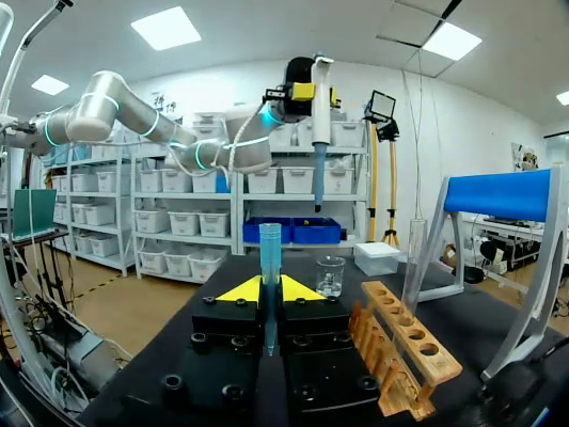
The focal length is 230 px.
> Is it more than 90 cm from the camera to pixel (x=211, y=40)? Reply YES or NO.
YES.
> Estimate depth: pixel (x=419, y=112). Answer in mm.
It's roughly 2314 mm from the lens.
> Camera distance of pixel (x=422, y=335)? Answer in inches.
The camera is 7.4 in from pixel (x=422, y=335).
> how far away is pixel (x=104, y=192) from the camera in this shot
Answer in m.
It's roughly 1.979 m from the lens.
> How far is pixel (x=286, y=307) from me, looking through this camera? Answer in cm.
Pixel (x=286, y=307) sits about 8.8 cm away.
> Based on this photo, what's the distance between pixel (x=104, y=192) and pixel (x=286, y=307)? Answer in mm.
Somewhere around 2818 mm.
